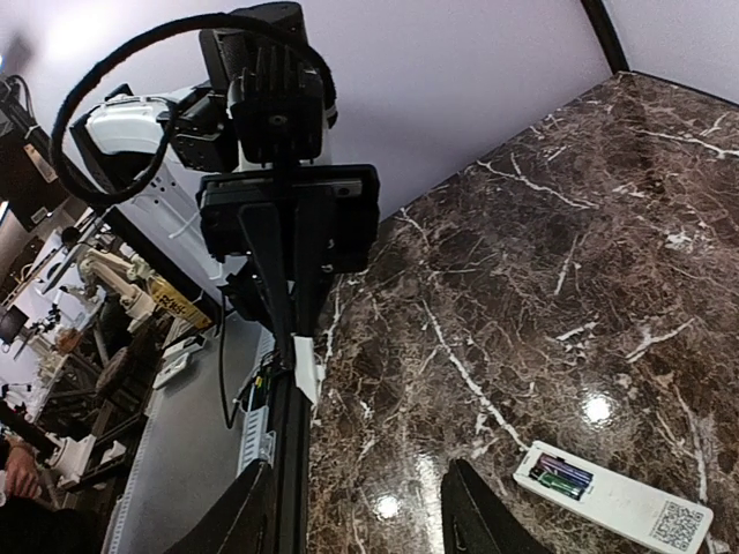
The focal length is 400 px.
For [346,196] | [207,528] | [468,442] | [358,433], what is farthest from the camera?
[358,433]

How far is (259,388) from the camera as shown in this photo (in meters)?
0.582

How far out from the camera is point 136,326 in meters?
1.289

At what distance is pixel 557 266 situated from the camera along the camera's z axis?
0.389 m

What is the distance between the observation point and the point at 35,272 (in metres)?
2.907

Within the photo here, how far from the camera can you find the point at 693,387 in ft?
0.708

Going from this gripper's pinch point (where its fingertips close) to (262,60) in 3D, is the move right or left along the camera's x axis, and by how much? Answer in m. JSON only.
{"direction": "left", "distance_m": 0.037}

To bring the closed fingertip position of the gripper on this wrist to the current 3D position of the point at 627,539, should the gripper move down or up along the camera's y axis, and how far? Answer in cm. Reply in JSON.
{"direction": "down", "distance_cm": 12.2}

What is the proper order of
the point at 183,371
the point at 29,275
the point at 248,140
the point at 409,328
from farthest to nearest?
the point at 29,275 > the point at 183,371 > the point at 409,328 > the point at 248,140

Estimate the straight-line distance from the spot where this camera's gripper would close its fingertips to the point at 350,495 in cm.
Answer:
30.6

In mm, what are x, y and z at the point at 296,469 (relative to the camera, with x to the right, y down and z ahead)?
(-73, 222, 420)

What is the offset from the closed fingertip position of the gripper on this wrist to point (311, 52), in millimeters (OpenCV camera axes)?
(-18, -137, 38)

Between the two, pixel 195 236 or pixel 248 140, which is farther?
pixel 195 236

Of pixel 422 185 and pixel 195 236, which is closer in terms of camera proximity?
pixel 195 236

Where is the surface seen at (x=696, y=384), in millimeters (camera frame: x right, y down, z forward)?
(254, 80, 214)

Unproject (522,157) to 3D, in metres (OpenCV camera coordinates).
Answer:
(0.260, -0.191, 0.574)

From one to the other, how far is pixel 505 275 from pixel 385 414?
20.5 centimetres

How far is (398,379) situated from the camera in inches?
16.82

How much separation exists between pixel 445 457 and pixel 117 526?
648 mm

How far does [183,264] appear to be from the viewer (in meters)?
0.805

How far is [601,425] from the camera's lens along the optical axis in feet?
0.825

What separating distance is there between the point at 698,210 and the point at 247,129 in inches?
16.62

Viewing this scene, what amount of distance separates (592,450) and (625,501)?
58 mm

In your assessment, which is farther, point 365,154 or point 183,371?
point 183,371

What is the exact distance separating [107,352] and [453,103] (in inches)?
139.44

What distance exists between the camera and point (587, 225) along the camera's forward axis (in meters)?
0.397

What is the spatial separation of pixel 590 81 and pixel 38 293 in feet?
13.365
